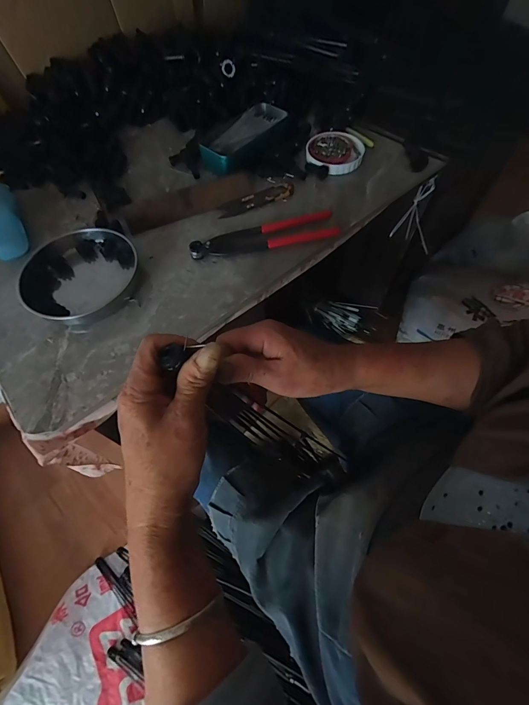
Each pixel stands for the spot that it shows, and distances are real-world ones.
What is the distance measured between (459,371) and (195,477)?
246 mm

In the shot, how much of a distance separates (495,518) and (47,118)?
791 millimetres

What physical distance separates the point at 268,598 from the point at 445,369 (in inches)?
13.48

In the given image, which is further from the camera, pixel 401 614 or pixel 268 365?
pixel 268 365

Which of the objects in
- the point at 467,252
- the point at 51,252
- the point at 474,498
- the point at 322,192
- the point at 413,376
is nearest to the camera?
the point at 474,498

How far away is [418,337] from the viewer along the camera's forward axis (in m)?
1.128

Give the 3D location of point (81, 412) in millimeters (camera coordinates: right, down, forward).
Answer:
(-190, 63, 348)

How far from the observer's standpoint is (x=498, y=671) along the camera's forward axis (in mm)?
131

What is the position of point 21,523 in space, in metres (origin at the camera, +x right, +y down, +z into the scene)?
(-0.707, 0.497, 0.978)

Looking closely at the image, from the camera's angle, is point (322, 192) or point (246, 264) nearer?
point (246, 264)

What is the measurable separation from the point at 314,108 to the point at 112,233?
1.368ft

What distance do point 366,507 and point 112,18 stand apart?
899 millimetres

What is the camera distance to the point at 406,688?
0.149 meters

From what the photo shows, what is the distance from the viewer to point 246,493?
474 mm

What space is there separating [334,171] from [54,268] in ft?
1.379

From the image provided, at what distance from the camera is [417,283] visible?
40.79 inches

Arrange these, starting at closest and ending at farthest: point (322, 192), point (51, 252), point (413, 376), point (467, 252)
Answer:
point (413, 376), point (51, 252), point (322, 192), point (467, 252)

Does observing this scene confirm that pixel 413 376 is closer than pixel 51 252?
Yes

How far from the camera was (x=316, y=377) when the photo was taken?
0.273m

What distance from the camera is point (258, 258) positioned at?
43.7cm

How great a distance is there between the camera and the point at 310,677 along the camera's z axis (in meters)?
0.366

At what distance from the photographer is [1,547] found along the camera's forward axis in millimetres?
935

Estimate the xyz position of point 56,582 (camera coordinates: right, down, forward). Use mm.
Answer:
(-582, 643, 939)
